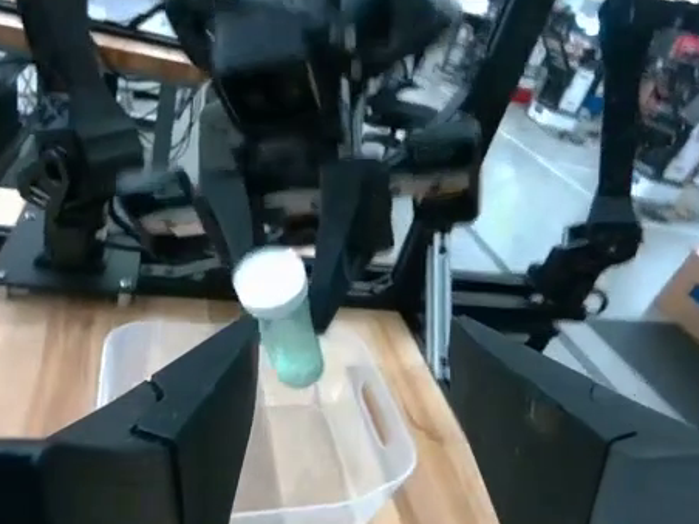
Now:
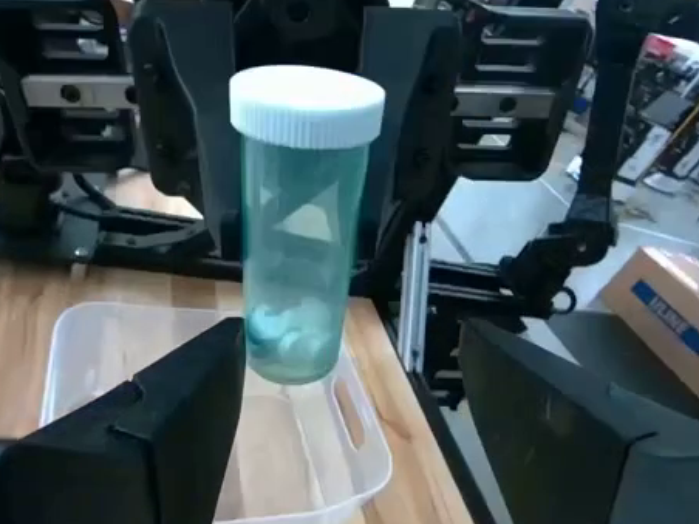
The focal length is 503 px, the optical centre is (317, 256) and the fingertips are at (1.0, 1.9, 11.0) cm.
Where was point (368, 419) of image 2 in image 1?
[394, 422]
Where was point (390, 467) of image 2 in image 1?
[414, 462]
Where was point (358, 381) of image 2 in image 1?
[385, 388]
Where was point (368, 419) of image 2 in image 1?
[394, 422]
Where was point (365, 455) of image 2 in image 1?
[392, 453]
